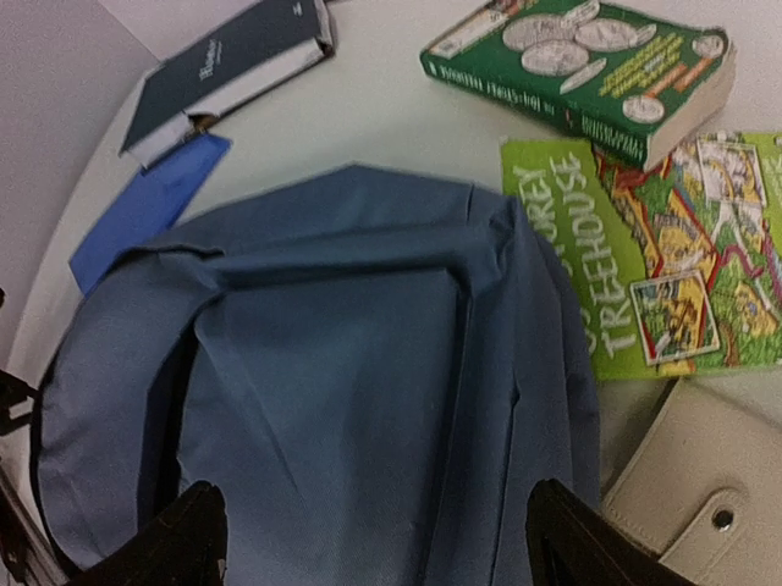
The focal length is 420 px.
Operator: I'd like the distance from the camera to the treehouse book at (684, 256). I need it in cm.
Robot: The scene depth at the treehouse book at (684, 256) is 16.8 cm.
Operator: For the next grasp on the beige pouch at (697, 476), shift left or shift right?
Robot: Compared with the jaws, the beige pouch at (697, 476) is off to the right.
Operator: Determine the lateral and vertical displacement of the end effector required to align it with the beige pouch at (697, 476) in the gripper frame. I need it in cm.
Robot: The sideways and vertical offset from the gripper's axis to the beige pouch at (697, 476) is 13.1 cm to the right and 4.0 cm down.
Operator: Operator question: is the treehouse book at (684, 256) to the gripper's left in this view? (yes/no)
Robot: no
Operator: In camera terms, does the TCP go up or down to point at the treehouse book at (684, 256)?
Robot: In the wrist camera image, pointing straight at the treehouse book at (684, 256) requires the gripper to move up.
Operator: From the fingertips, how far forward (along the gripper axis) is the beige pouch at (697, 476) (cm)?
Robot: Moving straight along its axis, the tool tip reaches the level of the beige pouch at (697, 476) after 2.2 cm.
